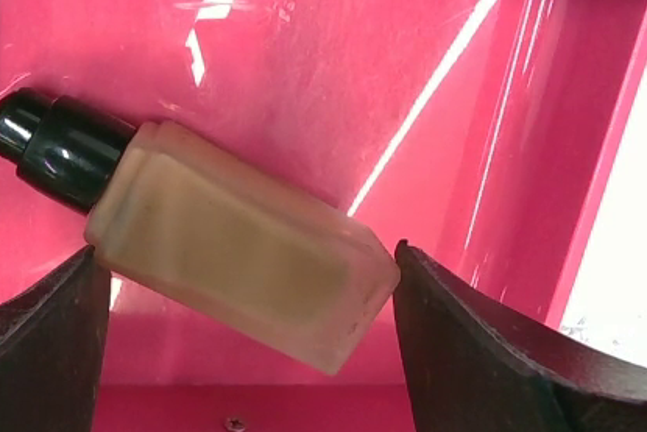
The side of the gripper that the tan bottle located at <186, 220> is on is the left.
Aligning the TCP with the black cap located at <64, 147> requires a shift to the left.
